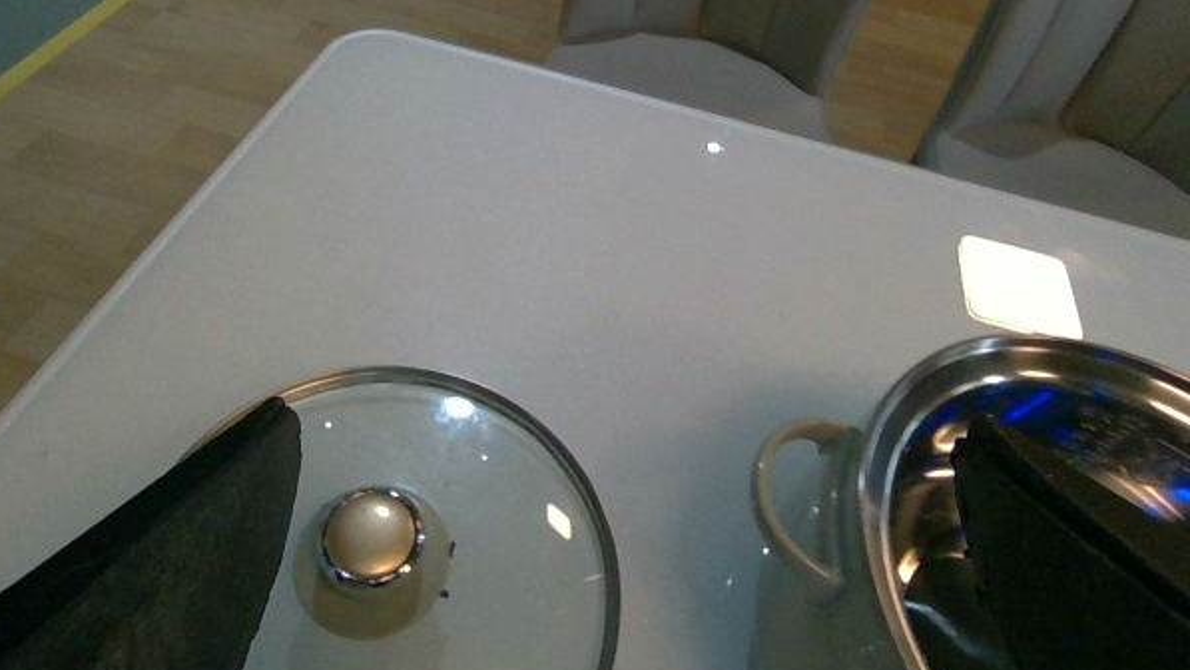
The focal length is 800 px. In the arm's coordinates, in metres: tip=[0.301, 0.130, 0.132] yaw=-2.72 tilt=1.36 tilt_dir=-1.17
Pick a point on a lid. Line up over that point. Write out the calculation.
Lid: pixel (495, 515)
Where the gripper would land: below the picture
Gap right in the picture: about 0.004 m
Gap up in the picture: about 0.165 m
Picture right, in the arm's axes = (cos(yaw), sin(yaw)) = (cos(-2.72), sin(-2.72)) = (-0.912, -0.409)
Picture up, in the arm's axes = (-sin(yaw), cos(yaw)) = (0.409, -0.912)
Move = gap right * picture right + gap up * picture up = 0.004 * (-0.912, -0.409) + 0.165 * (0.409, -0.912) = (0.064, -0.152) m
Target = tip + move = (0.301, 0.130) + (0.064, -0.152) = (0.365, -0.022) m
Length of the move = sqrt(0.064^2 + (-0.152)^2) = 0.165 m
Lined up before moving (within 0.02 m)? 0.165 >= 0.02, so no
